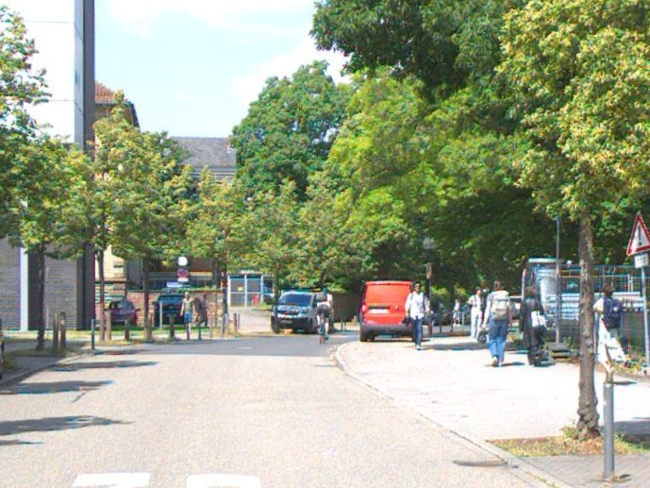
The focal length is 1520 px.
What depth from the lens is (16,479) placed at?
12913 millimetres

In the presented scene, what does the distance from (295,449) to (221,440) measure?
120 centimetres

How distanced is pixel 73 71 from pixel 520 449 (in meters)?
51.8

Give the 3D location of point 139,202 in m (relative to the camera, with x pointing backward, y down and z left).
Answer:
(-46.24, -1.19, 5.59)

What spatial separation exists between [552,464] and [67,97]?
52.9 metres

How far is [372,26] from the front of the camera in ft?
113

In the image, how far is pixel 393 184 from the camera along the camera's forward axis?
56.7m

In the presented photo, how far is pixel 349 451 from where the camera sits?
15.3 meters

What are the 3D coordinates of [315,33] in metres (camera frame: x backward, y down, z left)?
(-36.47, -4.76, 0.22)

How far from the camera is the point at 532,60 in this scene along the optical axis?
597 inches

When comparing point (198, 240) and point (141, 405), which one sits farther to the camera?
point (198, 240)

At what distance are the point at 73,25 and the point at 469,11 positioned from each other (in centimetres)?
3612

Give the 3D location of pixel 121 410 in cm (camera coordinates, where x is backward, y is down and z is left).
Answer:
(-2017, 210, 269)

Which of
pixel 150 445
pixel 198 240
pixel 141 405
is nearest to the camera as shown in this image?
pixel 150 445

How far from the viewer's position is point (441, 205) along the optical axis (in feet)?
185

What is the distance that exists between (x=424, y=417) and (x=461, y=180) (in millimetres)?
33014

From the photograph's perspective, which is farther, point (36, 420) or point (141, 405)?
point (141, 405)

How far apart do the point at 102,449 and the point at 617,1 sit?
6568 millimetres

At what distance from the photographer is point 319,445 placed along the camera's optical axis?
15.8 metres

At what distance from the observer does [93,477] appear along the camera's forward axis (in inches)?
504

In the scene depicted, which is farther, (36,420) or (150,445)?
(36,420)

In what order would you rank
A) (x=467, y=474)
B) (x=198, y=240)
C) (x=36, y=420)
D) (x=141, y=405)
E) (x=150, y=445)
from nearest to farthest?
(x=467, y=474) → (x=150, y=445) → (x=36, y=420) → (x=141, y=405) → (x=198, y=240)

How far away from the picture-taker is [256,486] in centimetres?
1233
